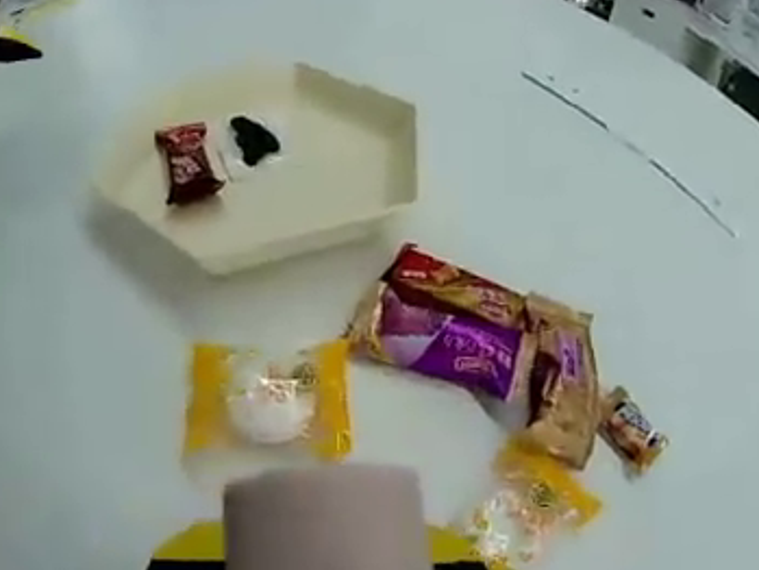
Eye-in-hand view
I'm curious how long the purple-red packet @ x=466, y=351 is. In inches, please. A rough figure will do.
3 inches.
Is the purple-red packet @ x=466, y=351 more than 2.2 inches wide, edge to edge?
No.
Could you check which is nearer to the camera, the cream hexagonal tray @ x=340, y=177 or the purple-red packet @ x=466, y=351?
The purple-red packet.
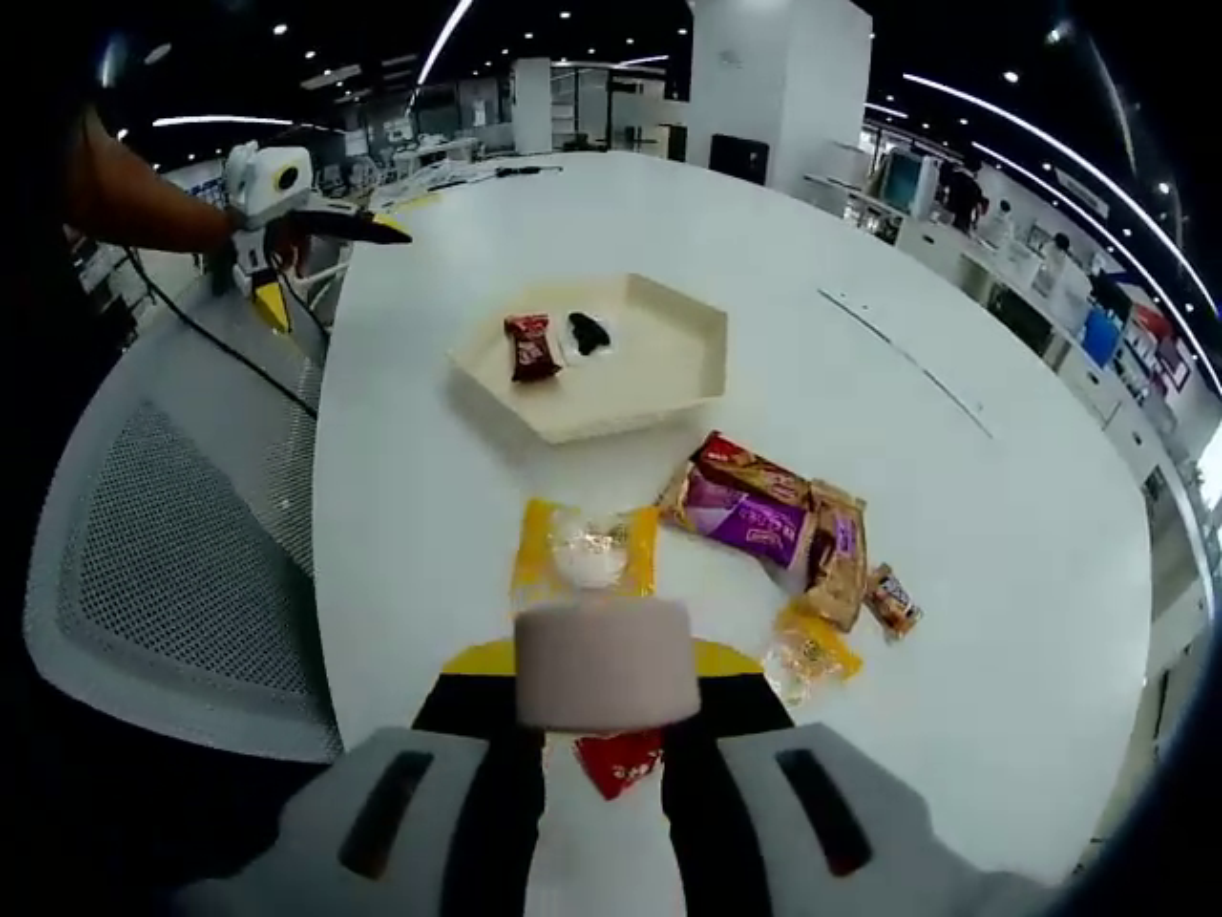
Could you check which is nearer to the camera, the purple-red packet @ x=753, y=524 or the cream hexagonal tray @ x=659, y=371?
The purple-red packet.
